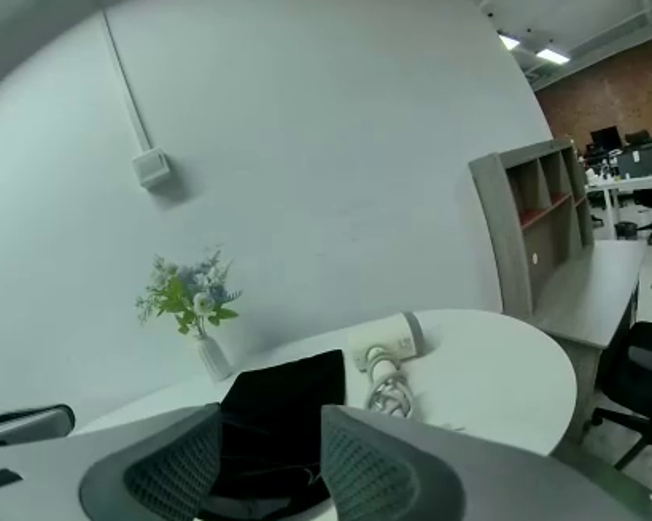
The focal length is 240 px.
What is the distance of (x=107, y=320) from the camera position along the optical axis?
486mm

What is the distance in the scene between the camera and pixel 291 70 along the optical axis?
68.1cm

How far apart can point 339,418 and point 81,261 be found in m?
0.788

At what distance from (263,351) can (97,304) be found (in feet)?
1.674

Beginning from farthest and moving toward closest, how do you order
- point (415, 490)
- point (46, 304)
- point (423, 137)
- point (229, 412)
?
point (423, 137), point (46, 304), point (229, 412), point (415, 490)

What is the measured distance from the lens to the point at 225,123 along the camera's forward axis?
0.611 metres

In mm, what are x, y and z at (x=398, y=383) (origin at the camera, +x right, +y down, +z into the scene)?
(92, 144, 272)

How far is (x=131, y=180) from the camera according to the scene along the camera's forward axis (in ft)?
1.706

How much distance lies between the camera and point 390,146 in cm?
78.5

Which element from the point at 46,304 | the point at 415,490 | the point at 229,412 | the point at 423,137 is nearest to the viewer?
the point at 415,490

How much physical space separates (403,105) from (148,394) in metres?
1.282

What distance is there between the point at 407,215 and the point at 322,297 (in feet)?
1.280

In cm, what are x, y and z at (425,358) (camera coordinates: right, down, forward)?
(17.1, 15.7, 38.5)

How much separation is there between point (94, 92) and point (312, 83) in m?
0.711

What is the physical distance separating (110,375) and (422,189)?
3.836 ft

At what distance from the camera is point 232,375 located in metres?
0.519

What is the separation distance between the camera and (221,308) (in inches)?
18.37

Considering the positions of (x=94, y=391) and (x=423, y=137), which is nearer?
(x=94, y=391)

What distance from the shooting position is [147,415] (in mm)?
418

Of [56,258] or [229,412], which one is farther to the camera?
[56,258]

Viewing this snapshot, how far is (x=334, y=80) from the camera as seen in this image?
729mm

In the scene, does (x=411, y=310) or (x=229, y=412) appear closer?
(x=229, y=412)

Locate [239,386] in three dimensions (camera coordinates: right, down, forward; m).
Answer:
(-0.174, 0.269, 0.442)
